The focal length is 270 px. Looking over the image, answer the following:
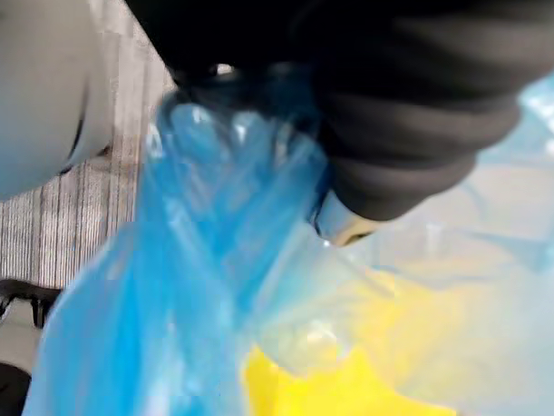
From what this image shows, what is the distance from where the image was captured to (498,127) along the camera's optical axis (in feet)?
0.164

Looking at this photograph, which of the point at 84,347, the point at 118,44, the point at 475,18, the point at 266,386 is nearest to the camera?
the point at 475,18

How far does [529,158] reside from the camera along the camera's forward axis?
0.539 feet

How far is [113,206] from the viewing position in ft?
1.803

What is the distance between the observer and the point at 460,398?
186 mm

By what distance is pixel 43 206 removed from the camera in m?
0.506

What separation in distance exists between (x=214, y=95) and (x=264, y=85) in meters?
0.018

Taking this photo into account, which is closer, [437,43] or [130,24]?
[437,43]

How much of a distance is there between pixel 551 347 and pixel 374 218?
213mm

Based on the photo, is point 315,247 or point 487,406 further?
point 487,406

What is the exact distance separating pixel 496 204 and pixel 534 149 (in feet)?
0.127

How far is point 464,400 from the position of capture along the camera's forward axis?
7.31 inches

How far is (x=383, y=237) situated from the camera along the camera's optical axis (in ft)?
0.552

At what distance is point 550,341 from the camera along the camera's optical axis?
0.177 m

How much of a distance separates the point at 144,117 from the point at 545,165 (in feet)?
1.999

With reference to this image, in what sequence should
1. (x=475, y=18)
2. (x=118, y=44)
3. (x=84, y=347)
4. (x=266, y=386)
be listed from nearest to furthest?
(x=475, y=18), (x=84, y=347), (x=266, y=386), (x=118, y=44)

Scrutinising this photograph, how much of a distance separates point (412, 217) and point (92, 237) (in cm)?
57.3

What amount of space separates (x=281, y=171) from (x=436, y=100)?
5.8 cm

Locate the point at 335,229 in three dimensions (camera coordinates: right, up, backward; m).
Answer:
(0.018, -0.007, -0.086)

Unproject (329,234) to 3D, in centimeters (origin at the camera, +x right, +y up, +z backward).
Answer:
(1.8, -0.9, -9.0)

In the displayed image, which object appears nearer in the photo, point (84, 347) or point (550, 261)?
point (84, 347)

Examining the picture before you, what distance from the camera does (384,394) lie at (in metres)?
0.186

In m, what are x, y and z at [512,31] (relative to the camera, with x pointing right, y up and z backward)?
(0.032, 0.024, -0.037)
